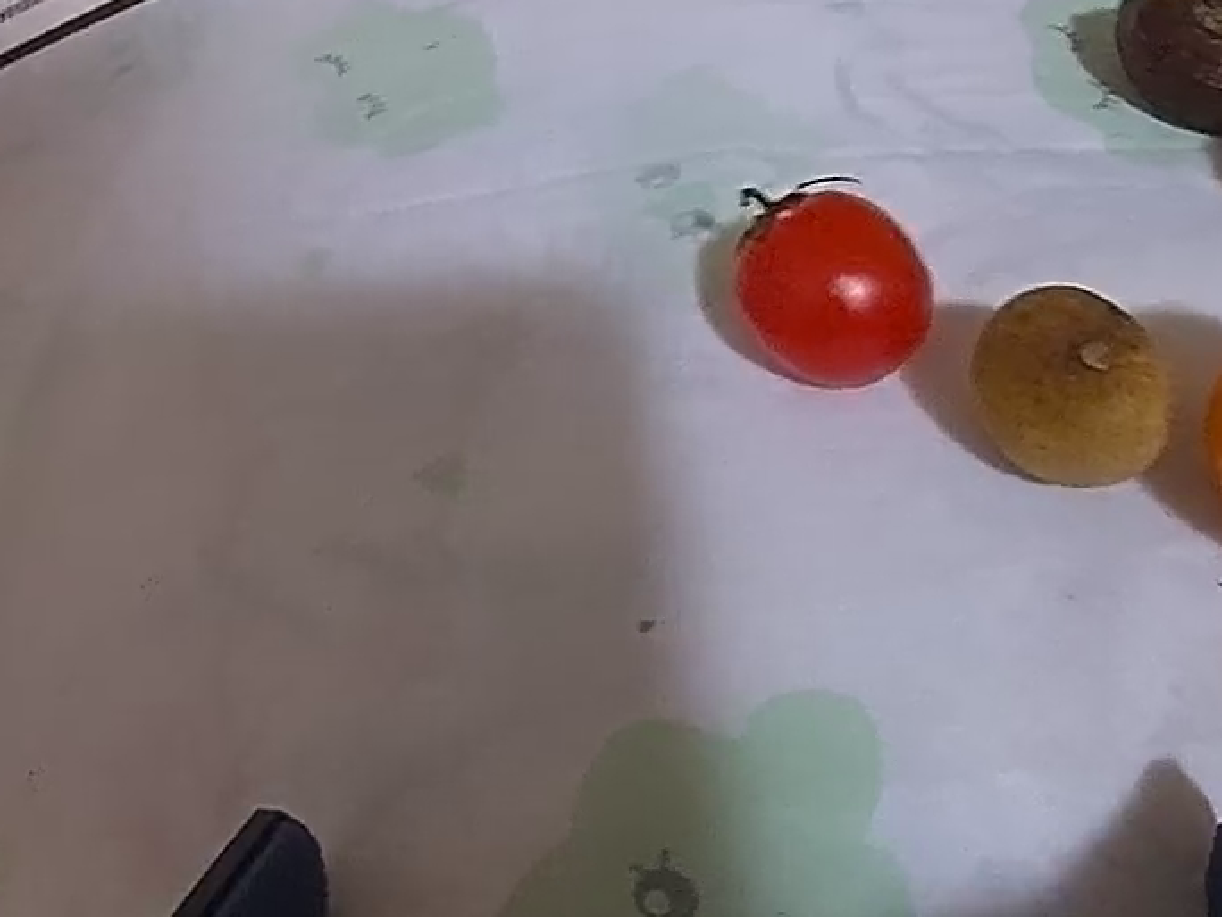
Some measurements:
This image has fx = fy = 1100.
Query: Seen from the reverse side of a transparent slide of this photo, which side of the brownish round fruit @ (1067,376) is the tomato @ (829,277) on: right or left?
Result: right
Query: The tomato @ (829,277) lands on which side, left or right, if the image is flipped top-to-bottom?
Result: right
